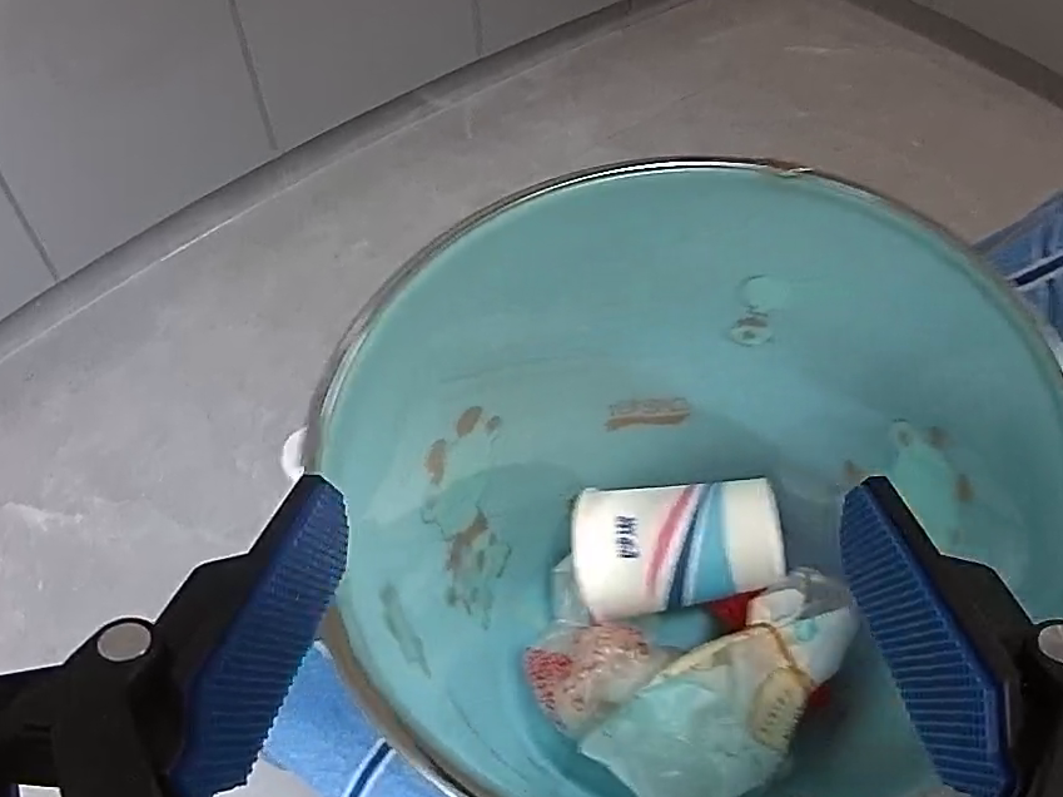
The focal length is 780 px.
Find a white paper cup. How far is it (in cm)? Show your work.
Location: (704, 540)
Edge pixels: (573, 559), (780, 526)
Size in pixels = sqrt((780 - 573)^2 + (559 - 526)^2) = 210 px
Actual size: about 9.2 cm
Distance from the camera = focal length * actual size / size in pixels = 780 * 9.2 / 210 = 34.2 cm
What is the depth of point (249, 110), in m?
1.04
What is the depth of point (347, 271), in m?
1.07
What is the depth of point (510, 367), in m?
0.29
